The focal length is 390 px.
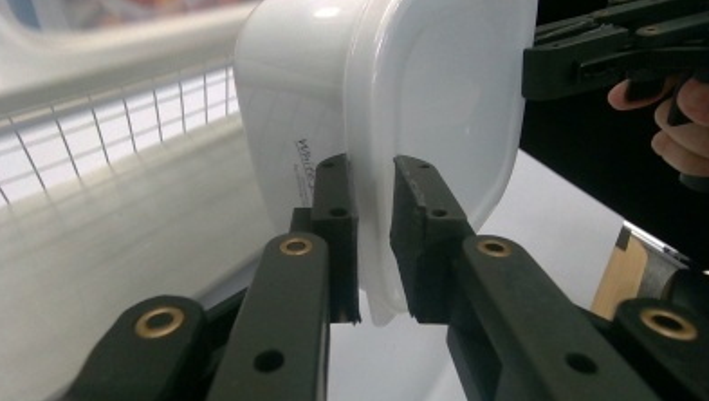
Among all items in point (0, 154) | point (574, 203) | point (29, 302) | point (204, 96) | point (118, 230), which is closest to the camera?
point (29, 302)

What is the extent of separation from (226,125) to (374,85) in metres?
0.325

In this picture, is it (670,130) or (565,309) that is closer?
(565,309)

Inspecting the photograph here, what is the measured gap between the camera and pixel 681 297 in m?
0.392

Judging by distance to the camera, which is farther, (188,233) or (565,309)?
(188,233)

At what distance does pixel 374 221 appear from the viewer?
0.129 m

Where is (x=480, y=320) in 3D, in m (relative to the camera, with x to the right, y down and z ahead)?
(0.021, 0.020, 0.067)

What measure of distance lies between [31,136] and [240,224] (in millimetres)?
216

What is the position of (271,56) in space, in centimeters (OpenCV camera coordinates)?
(-3.1, -5.4, 14.6)

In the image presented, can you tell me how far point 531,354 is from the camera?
0.172 ft

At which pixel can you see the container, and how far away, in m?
(397,109), 0.134 m

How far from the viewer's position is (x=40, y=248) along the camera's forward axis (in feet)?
0.898

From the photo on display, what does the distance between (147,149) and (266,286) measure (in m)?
0.347

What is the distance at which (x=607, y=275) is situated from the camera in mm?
429

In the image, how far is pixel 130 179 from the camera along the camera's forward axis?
1.086 feet

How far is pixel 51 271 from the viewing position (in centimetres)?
26.5

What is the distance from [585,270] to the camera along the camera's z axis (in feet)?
1.364
